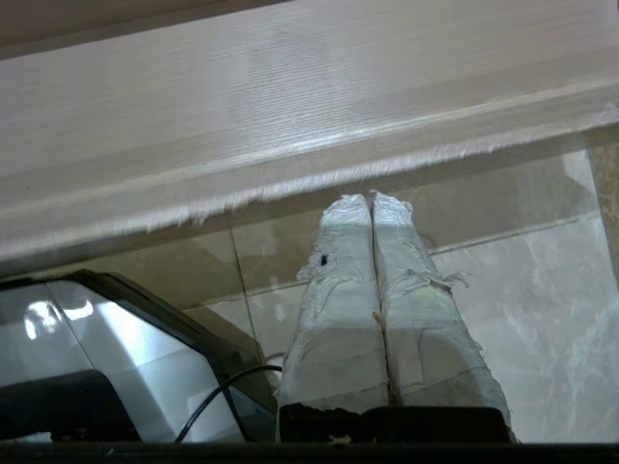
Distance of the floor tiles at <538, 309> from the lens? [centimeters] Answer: about 63.4 centimeters
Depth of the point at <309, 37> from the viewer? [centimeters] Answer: about 37.1 centimeters
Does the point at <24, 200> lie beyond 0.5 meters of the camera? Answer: no
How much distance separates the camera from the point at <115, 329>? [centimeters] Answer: about 39.3 centimeters
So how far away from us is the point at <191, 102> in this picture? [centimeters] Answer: about 37.7 centimeters
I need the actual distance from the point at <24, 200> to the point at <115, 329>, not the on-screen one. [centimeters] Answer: about 14.1 centimeters
